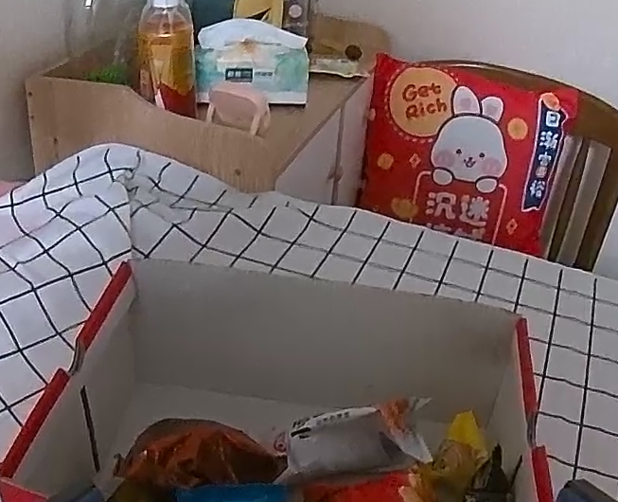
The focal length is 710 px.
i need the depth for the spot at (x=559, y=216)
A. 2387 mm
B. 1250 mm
B.
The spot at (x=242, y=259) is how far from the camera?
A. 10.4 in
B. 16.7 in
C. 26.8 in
C.
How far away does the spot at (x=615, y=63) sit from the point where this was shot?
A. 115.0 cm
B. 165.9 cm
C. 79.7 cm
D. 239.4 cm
A.
